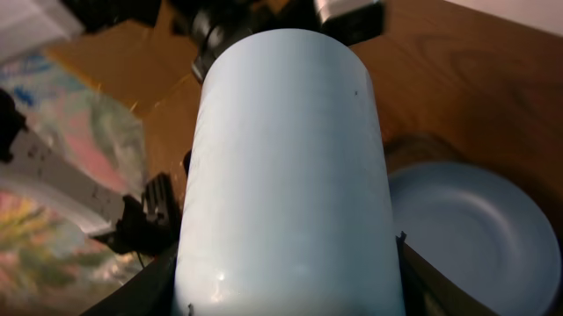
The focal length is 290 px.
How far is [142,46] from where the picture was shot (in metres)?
0.855

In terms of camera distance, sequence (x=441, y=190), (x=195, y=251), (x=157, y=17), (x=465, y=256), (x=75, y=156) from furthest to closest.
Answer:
(x=75, y=156), (x=441, y=190), (x=465, y=256), (x=157, y=17), (x=195, y=251)

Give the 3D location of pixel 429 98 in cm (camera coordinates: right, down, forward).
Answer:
(25.8, -9.9, 48.6)

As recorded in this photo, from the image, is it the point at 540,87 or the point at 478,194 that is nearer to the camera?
the point at 478,194

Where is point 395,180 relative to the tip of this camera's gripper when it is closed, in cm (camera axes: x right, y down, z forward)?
(16.3, -0.2, 30.4)

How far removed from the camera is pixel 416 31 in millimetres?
578

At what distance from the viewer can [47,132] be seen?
0.904 metres

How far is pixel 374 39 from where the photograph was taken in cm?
62.5

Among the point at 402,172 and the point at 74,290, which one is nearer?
the point at 402,172

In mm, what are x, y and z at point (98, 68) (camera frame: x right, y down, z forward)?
(-538, -265, 843)

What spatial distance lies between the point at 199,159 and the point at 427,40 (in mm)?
604

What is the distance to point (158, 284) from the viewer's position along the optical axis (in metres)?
0.076

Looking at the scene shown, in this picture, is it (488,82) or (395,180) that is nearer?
(395,180)

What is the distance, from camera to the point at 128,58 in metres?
0.859

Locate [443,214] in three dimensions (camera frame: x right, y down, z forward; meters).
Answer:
(0.222, 0.078, 0.382)

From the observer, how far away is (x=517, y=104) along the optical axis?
412 millimetres

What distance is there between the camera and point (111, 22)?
218 mm

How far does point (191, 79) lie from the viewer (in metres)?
0.944

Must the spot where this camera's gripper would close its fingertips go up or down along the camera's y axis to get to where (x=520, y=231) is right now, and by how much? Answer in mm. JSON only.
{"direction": "down", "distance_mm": 50}

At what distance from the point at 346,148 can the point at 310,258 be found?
0.032m

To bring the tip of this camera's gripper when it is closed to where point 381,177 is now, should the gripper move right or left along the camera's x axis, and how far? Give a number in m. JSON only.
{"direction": "right", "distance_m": 0.032}

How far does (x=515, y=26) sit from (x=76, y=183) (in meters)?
0.734

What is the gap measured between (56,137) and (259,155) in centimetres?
111.5

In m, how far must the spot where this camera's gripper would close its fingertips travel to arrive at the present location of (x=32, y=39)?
0.265

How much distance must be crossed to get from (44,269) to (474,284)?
1551 mm

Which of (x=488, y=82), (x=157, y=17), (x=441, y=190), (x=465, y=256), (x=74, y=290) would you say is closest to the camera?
(x=157, y=17)

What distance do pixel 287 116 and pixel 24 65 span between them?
101.8cm
